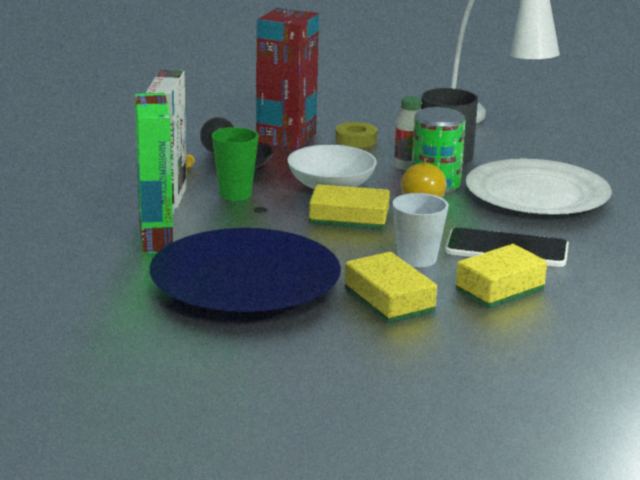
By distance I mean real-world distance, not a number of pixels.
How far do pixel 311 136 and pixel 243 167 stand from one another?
28.8cm

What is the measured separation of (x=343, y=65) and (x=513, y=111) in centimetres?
37.4

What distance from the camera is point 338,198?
1871mm

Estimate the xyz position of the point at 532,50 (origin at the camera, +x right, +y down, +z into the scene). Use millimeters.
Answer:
(317, -283, 2019)

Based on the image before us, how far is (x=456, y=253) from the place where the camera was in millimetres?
1785

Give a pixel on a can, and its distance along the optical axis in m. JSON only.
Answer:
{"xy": [440, 142], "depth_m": 1.942}

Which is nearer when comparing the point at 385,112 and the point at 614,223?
the point at 614,223

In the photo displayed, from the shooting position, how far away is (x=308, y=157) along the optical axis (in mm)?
2031

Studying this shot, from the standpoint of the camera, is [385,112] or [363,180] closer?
[363,180]

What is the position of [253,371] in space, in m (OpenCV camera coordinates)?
(-0.074, 0.146, 1.501)

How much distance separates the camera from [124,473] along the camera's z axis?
1.317 m

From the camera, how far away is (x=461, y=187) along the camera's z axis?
6.570 feet

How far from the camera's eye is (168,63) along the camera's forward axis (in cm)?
251.8

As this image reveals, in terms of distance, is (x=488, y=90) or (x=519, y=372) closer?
(x=519, y=372)

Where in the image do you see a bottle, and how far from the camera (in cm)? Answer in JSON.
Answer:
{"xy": [405, 132], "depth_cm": 203.6}

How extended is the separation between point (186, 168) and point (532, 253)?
1.812ft

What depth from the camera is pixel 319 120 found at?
2254 mm

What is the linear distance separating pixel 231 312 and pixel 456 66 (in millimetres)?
795

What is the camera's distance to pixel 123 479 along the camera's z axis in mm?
1308
